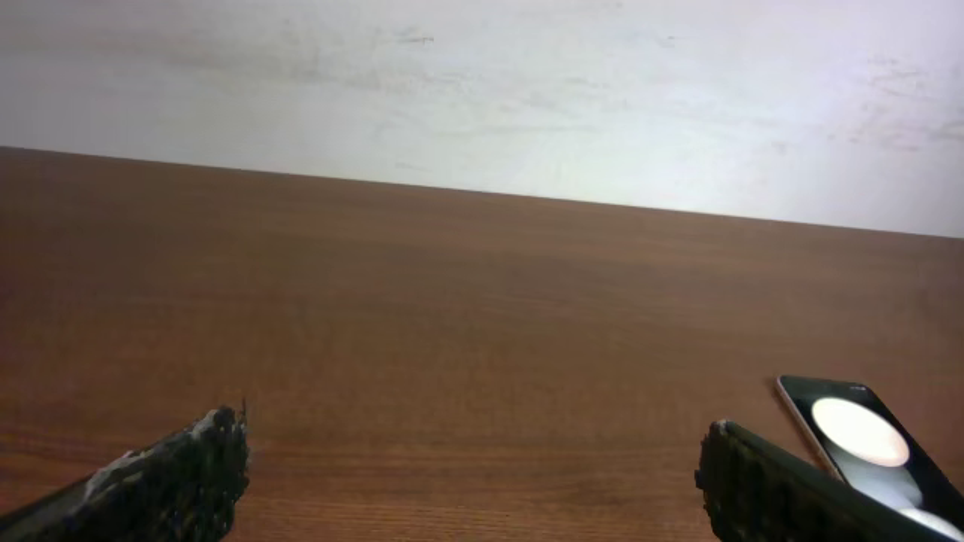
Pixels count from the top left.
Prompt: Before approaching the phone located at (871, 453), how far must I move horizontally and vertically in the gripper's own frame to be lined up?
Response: The sideways and vertical offset from the gripper's axis to the phone located at (871, 453) is 25.3 cm to the right and 17.2 cm down.

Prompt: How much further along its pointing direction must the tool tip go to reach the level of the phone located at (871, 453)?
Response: To be level with the phone located at (871, 453), the gripper must still advance 16.0 cm.

